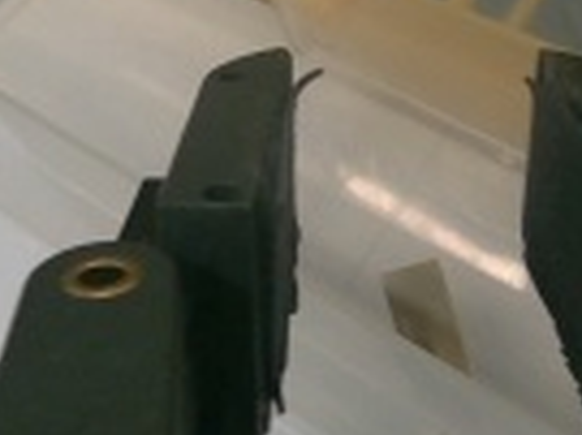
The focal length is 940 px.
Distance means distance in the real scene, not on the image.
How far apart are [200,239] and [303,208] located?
152mm

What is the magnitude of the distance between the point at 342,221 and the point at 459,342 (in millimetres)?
40

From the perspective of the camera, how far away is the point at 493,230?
221mm

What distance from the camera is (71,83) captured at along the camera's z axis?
0.846 feet

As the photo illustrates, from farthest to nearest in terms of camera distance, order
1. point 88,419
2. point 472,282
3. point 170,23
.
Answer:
point 170,23 → point 472,282 → point 88,419

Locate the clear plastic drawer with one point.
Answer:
(372, 131)

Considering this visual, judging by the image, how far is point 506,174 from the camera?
0.23 meters

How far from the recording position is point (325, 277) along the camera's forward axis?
22.2cm

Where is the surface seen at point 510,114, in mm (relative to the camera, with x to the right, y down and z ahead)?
(49, -23, 205)

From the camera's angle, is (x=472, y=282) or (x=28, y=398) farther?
(x=472, y=282)

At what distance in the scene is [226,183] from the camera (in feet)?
0.26

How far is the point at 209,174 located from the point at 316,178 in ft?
0.50

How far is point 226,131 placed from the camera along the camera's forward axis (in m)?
0.09

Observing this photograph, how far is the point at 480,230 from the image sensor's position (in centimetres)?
22.2

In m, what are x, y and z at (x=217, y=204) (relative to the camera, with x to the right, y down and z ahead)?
(-0.006, -0.001, 0.078)

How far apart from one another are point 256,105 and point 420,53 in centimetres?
11.3

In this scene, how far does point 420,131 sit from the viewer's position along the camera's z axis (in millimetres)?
235
